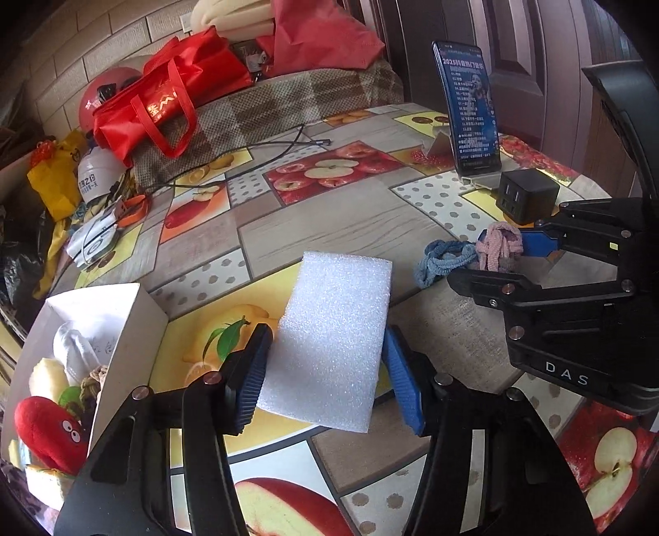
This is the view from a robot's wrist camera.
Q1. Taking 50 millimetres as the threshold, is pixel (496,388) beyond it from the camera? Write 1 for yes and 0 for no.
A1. 1

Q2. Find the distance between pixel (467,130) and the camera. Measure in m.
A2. ~0.212 metres

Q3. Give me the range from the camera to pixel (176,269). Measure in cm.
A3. ~22.1 centimetres

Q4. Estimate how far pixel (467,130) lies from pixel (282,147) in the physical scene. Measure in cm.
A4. ~29.8 centimetres

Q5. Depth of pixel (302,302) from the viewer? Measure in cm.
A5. ~12.3 centimetres

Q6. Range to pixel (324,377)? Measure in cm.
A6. ~9.9 centimetres

